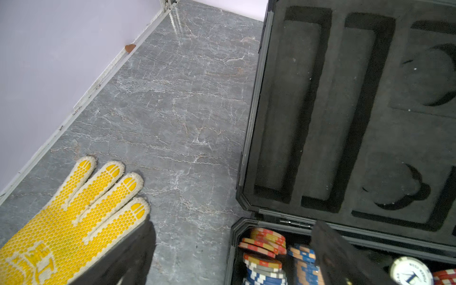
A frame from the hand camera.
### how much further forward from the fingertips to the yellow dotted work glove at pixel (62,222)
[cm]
The gripper's remaining advance to be level with the yellow dotted work glove at pixel (62,222) is 7.6 cm.

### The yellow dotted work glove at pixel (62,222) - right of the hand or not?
No

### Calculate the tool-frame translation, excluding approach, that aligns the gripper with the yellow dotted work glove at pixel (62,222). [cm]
Aligning the claw with the yellow dotted work glove at pixel (62,222) in the gripper's frame takes 21.4 cm left and 9.2 cm down.

